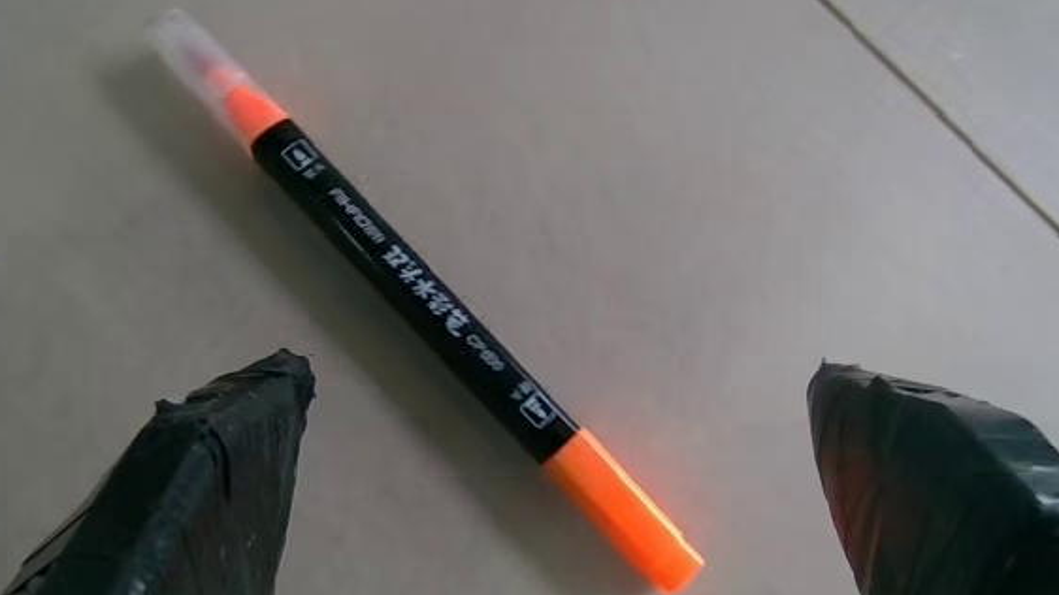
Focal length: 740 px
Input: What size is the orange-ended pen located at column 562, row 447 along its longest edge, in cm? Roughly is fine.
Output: Estimated 16 cm.
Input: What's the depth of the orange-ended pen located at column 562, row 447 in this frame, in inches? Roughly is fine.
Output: The camera is 5 in from the orange-ended pen located at column 562, row 447.
